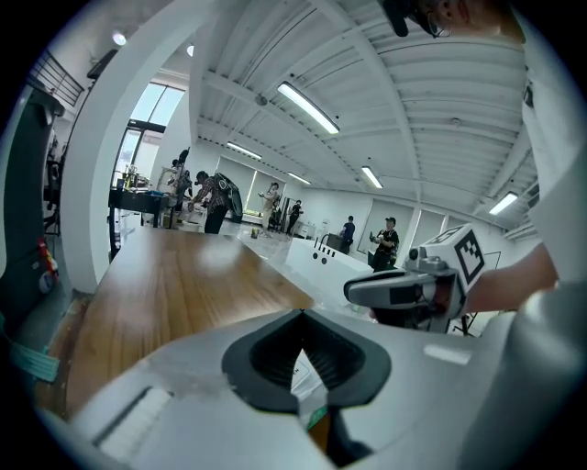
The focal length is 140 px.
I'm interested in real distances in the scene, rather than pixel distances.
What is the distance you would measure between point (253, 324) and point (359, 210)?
196.31 inches

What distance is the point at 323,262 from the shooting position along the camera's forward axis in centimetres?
221.4

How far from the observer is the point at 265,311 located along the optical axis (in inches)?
13.20

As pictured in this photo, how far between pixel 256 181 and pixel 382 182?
13.825ft

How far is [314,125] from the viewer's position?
2.326 meters

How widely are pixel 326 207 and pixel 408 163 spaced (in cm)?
299.7

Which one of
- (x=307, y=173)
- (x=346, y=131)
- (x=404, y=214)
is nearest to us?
(x=346, y=131)

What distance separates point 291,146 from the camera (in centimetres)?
345.0

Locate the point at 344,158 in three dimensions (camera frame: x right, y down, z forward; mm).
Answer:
(1214, -2112, 3236)

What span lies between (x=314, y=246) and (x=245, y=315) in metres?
2.171

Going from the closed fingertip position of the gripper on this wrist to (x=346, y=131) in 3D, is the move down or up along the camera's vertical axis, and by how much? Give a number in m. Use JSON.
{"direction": "up", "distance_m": 2.142}

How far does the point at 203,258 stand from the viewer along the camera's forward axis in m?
0.483

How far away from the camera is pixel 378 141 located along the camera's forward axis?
215.3 centimetres

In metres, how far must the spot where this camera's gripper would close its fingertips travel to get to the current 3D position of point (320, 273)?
2.203

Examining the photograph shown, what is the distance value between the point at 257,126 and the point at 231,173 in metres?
2.248

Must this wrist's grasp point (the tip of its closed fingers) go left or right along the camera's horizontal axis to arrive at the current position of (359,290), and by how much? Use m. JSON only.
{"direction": "right", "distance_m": 0.066}

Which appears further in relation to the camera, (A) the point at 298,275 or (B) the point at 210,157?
(B) the point at 210,157

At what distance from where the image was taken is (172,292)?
0.865 ft

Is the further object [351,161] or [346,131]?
[351,161]

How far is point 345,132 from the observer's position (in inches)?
89.14

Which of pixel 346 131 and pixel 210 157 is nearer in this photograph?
pixel 346 131

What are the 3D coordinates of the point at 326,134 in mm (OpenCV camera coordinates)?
(617, -2226, 2516)

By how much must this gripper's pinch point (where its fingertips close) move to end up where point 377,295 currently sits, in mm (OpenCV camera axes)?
(82, 10, 29)

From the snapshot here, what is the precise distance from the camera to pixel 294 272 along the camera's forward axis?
8.255 ft

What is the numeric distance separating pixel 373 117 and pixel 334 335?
9.214ft

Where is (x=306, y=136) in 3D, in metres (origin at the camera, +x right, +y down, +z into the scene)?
(0.185, -2.147, 2.512)

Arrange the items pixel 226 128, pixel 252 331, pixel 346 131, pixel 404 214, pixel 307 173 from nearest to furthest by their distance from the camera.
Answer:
pixel 252 331, pixel 346 131, pixel 226 128, pixel 404 214, pixel 307 173
